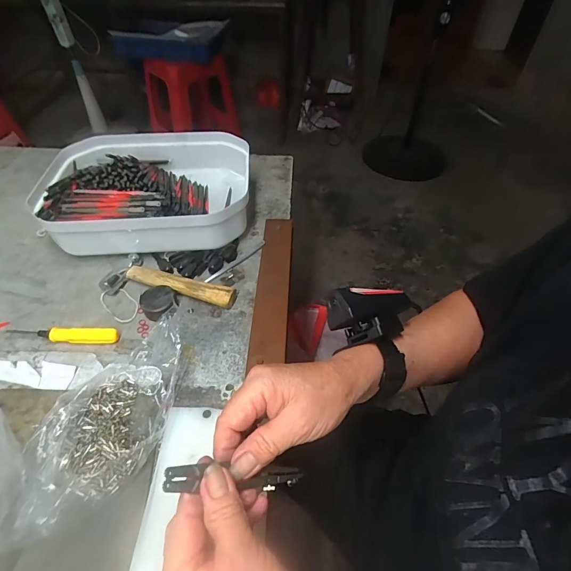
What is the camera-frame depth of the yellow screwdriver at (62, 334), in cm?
38.8
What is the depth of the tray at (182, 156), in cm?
51.4
